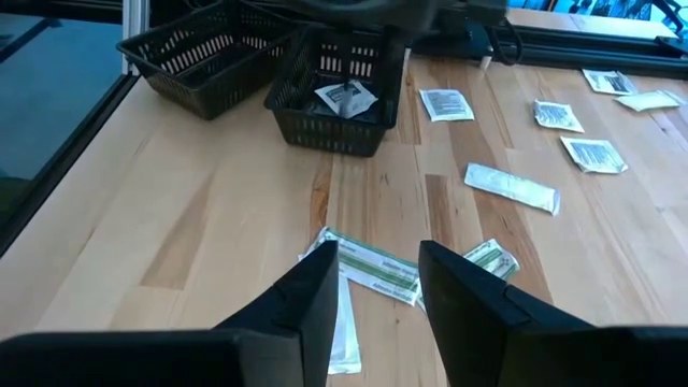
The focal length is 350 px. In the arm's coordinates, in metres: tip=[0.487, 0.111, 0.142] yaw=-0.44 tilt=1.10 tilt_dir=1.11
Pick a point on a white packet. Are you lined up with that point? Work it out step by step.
White packet: at (486, 178)
Going straight down, the gripper lands at: (360, 380)
Offset right in the picture ≈ 0.124 m
Offset up in the picture ≈ 0.173 m
Picture right, in the arm's axes = (cos(yaw), sin(yaw)) = (cos(-0.44), sin(-0.44)) = (0.905, -0.426)
Picture up, in the arm's axes = (-sin(yaw), cos(yaw)) = (0.426, 0.905)
Move = offset right × picture right + offset up × picture up = 0.124 × (0.905, -0.426) + 0.173 × (0.426, 0.905) = (0.186, 0.104) m
Target = tip + move = (0.487, 0.111) + (0.186, 0.104) = (0.673, 0.215) m
Length of the move = √(0.186² + 0.104²) = 0.213 m
Lined up (within 0.02 m)? 0.213 ≥ 0.02, so no
